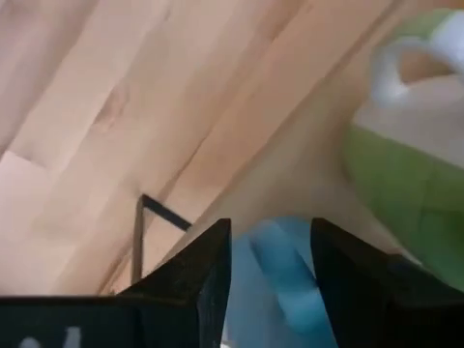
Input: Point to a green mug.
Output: <441, 184>
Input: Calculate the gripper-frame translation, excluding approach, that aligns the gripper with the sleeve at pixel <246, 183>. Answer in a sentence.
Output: I can't spot any sleeve.
